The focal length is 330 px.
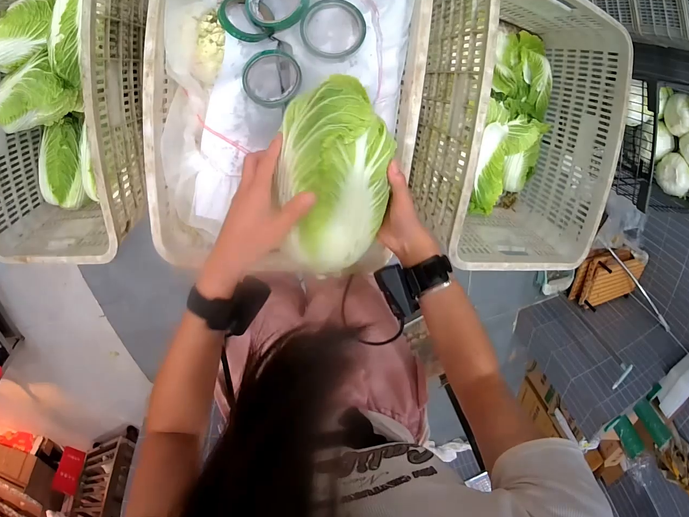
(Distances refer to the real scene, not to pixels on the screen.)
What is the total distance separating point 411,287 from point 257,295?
7.58 inches

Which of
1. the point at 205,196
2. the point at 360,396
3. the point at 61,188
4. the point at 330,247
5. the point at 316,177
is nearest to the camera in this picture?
the point at 316,177

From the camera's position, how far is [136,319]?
60.78 inches

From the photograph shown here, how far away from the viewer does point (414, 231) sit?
41.3 cm

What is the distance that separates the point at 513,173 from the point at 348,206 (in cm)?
70.5

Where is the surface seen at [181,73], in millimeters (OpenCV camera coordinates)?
(-239, -273, 392)

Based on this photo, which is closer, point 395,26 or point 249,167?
point 249,167

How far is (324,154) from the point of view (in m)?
0.31

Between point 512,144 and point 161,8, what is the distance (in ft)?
2.88

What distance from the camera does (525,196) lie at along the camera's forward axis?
92.4 centimetres

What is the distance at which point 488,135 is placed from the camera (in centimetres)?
79.9

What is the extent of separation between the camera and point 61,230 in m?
0.56

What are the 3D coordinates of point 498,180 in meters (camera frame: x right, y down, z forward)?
(0.443, -0.218, 0.864)

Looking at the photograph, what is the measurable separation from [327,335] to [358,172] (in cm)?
18.7

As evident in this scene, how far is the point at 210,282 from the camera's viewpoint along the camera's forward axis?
0.31m

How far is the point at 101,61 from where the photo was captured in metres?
0.39

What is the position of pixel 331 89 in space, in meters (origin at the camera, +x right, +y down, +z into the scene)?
(-0.012, -0.179, 0.320)

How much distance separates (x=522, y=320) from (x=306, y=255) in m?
1.96

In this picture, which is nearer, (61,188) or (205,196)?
(205,196)

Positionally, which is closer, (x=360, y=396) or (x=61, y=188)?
(x=360, y=396)

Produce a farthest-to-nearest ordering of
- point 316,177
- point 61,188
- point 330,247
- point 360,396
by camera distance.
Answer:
point 61,188 → point 360,396 → point 330,247 → point 316,177

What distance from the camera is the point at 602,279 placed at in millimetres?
1479

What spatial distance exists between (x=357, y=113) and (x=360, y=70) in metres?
0.18
